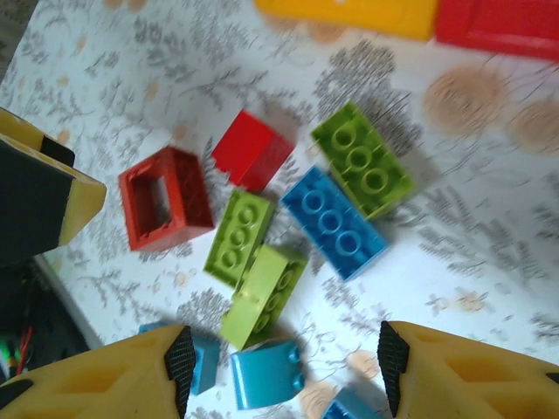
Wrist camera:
**Question:** Suppose the blue brick located at <206, 348> stays put and the gripper edges right from the camera's view. Does the gap between them shrink?
1: no
2: yes
**Answer:** 1

**Question:** Suppose the image is rotated so its right edge becomes the top edge. Would the blue brick located at <206, 348> be below or above the blue lego located at <346, 239>?
1: above
2: below
**Answer:** 2

